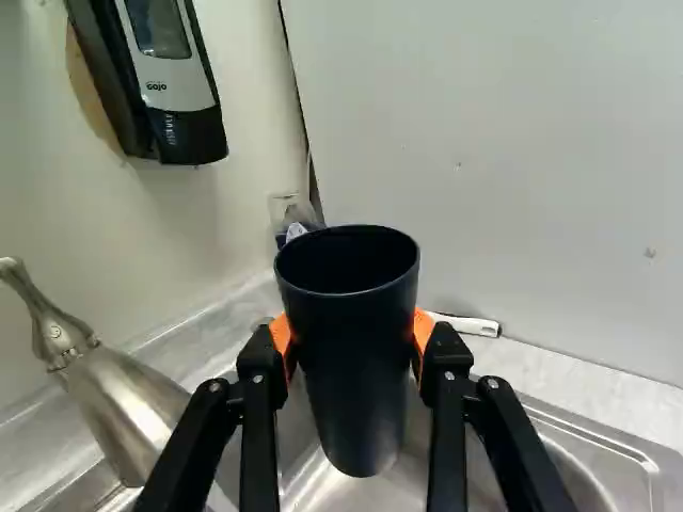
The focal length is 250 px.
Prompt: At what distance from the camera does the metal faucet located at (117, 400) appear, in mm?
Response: 144 millimeters

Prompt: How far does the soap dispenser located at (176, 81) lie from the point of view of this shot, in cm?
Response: 28.9 centimeters

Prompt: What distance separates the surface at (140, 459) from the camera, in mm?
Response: 131 millimeters

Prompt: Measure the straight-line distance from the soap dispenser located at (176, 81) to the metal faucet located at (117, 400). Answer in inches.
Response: 13.1 inches

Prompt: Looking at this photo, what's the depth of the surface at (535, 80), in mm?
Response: 260 millimeters

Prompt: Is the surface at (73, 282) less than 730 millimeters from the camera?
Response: Yes

